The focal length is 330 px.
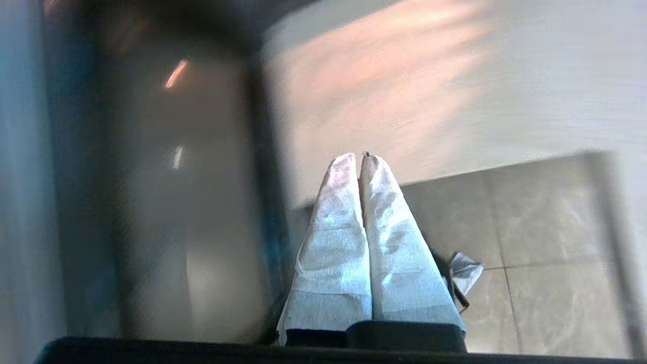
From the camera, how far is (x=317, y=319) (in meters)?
0.068

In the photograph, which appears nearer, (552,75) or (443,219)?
(552,75)

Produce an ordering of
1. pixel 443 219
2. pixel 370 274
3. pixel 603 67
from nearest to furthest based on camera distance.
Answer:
1. pixel 370 274
2. pixel 603 67
3. pixel 443 219

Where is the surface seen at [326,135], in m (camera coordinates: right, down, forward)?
(0.001, -0.056, 0.377)

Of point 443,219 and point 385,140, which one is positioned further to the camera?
point 443,219

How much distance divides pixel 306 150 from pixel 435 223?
0.778m

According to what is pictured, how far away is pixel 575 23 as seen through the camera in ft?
0.957

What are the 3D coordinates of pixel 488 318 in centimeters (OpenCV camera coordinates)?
(51.5, 42.5, 101.7)

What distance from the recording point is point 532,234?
3.133 ft

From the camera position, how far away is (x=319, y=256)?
81 mm

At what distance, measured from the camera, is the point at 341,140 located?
14.63 inches

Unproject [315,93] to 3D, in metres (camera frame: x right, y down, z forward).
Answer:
(-0.011, -0.104, 0.377)

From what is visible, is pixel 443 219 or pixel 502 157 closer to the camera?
pixel 502 157

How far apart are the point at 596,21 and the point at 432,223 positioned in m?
0.816

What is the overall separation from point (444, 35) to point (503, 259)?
0.873 meters

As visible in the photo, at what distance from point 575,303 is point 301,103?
102.9cm

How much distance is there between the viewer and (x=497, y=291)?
3.283 ft

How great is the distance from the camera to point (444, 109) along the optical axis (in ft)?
1.095

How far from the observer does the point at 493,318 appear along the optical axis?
1.012 metres

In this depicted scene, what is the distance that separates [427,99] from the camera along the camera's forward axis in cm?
33.8

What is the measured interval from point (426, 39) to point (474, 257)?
86.1cm

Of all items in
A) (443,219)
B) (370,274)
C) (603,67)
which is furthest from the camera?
(443,219)

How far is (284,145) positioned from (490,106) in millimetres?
229
